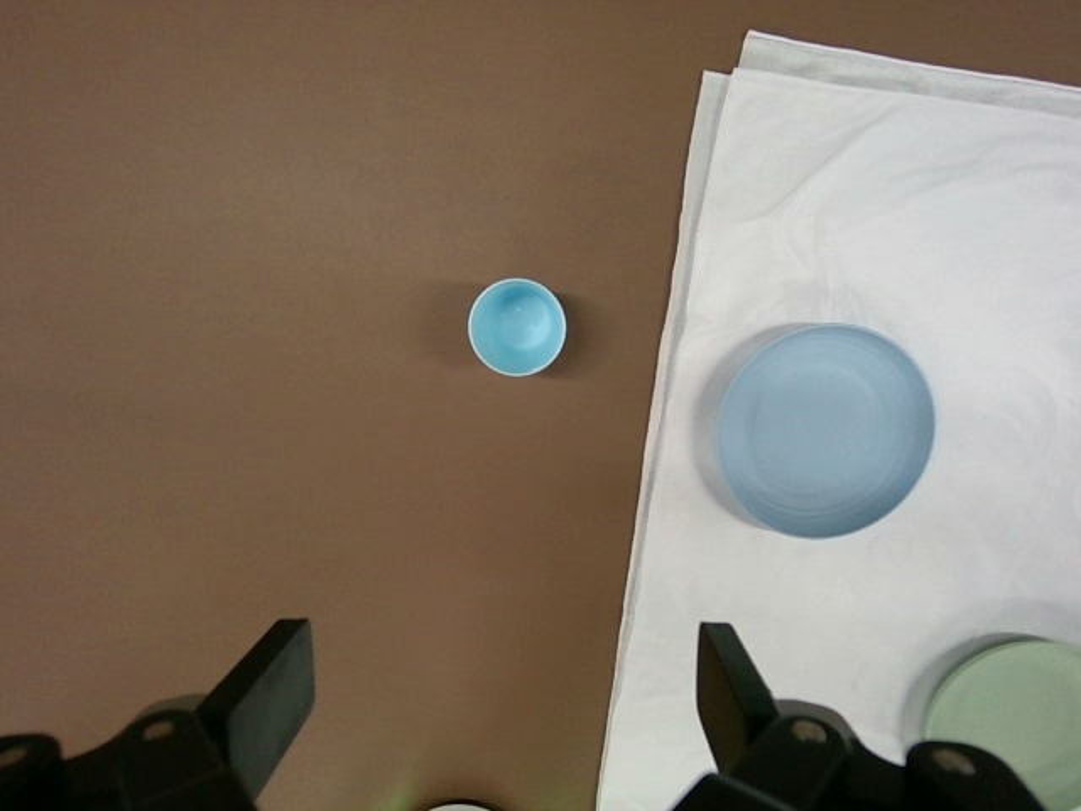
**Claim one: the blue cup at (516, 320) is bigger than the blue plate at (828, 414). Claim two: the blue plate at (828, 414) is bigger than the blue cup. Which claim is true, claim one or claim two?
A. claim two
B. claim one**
A. claim two

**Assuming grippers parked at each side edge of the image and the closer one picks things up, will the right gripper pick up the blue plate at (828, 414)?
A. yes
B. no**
A. yes

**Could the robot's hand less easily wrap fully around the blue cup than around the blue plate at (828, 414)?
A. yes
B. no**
B. no

